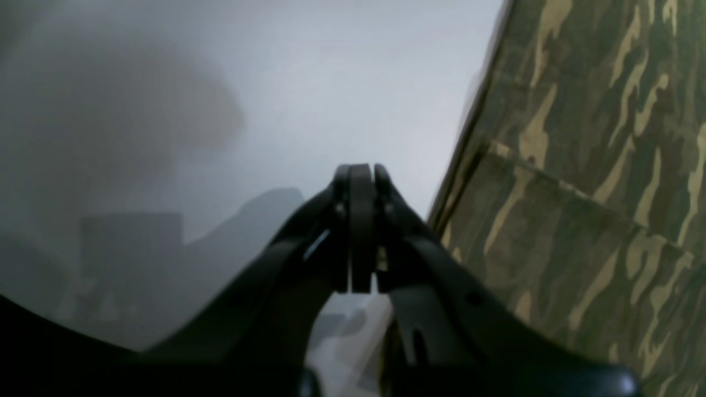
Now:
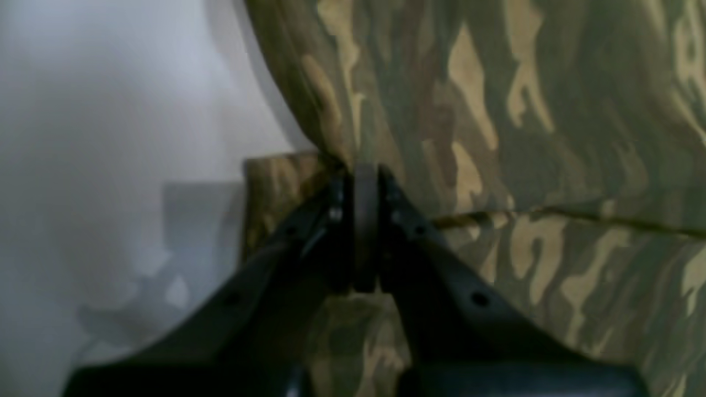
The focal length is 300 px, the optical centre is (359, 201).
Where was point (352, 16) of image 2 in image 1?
[542, 45]
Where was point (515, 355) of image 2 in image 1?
on the gripper
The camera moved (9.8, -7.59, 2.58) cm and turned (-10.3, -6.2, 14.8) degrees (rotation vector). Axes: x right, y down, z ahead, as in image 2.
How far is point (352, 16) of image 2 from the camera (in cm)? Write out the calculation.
In image 1: (542, 45)
Lens distortion: small
Corrected for the turn = (542, 45) rotated by (10.3, 6.2, -14.8) degrees = (555, -106)
Disparity in x = 555 − 352 = 203 px
Pixels from centre = 555 − 359 = 196 px
Depth = (focal length × move right − pixels from centre × move ahead) / disparity = (300 × 9.8 − 196 × 2.58) / 203 = (2940 − 505.68) / 203 = 2434.32 / 203 = 12.0 cm
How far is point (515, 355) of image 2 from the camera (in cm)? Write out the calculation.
In image 1: it moves with the camera, so can't triangulate
Estimated depth ≈ 5.0 cm
